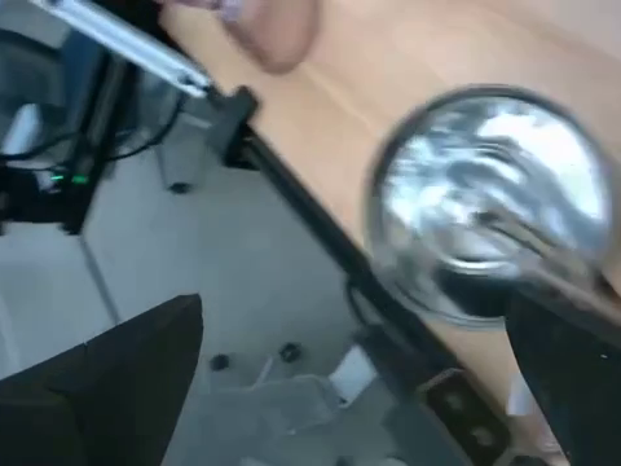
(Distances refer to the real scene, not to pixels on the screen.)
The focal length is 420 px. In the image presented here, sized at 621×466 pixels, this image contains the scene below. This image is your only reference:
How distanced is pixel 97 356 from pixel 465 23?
0.226 meters

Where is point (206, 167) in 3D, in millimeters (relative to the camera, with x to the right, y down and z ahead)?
(-422, -264, 1707)

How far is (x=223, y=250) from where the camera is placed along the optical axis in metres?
1.643

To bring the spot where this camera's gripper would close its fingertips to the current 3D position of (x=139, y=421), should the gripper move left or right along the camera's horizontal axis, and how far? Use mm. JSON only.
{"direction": "left", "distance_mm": 44}

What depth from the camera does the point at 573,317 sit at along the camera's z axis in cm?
8.3

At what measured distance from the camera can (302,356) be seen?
137.5cm

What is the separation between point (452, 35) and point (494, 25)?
2.2 cm

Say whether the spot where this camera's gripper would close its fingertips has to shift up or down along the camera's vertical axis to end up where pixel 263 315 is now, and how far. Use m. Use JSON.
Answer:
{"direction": "down", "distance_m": 0.274}

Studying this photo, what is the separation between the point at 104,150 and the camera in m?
0.481

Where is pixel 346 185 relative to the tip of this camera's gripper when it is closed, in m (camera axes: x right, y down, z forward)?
(0.010, -0.049, 0.158)

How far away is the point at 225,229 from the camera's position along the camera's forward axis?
5.347 feet

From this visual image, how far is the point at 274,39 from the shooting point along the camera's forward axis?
0.934 ft

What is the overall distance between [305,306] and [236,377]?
445mm

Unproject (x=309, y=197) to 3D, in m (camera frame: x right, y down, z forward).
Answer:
(0.000, -0.024, 0.287)

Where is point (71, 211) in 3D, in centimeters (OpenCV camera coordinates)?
(-28.9, -2.6, 51.1)

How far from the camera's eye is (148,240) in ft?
6.649

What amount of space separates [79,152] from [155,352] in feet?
1.606

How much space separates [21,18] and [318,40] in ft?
6.410

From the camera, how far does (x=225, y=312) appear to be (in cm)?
163.4

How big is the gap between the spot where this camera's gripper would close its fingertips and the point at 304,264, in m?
1.259

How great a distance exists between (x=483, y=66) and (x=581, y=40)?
4.3cm

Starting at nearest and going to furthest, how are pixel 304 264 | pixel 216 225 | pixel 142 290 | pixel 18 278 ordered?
pixel 304 264, pixel 216 225, pixel 142 290, pixel 18 278

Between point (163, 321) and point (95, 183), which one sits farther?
point (95, 183)

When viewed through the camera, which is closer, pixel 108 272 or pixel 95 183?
pixel 95 183

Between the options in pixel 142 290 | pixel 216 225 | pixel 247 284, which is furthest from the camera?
pixel 142 290

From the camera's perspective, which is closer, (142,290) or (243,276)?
(243,276)

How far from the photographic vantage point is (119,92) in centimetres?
44.3
